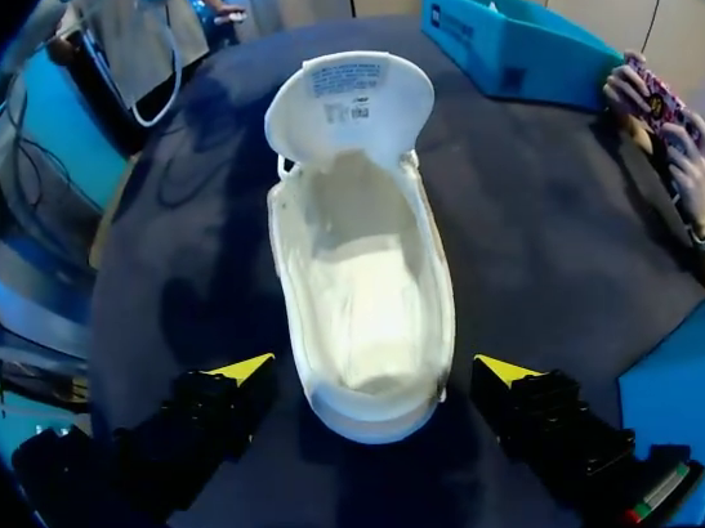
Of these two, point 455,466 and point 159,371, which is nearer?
point 455,466

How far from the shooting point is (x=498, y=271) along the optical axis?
214 mm

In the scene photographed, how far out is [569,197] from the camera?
23.3cm

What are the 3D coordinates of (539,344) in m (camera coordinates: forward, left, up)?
(0.182, -0.156, -0.069)

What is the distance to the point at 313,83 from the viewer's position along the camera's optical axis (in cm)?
9.5

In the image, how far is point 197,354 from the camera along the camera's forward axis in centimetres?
22.0

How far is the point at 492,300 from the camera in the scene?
0.204 metres

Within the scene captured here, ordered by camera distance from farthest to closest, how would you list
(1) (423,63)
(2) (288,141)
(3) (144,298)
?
(1) (423,63) → (3) (144,298) → (2) (288,141)

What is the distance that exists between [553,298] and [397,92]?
0.215 meters

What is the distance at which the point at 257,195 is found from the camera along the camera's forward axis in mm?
285

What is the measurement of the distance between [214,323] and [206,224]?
11.9 cm

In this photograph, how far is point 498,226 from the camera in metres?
0.231

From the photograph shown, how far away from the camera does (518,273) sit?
0.210m

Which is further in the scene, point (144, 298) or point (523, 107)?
point (523, 107)

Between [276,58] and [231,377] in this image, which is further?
[276,58]

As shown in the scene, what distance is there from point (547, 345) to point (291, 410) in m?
0.219

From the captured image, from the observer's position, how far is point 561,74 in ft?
0.814

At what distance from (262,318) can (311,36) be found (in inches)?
27.39

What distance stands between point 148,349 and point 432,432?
0.293 m

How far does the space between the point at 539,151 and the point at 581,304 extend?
0.202 metres

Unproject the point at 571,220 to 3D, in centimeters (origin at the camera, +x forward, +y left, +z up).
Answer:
(22.1, -23.5, 4.7)

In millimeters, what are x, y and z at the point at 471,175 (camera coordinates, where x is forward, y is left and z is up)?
(259, -125, 94)

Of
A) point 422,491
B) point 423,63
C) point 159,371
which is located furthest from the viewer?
point 423,63
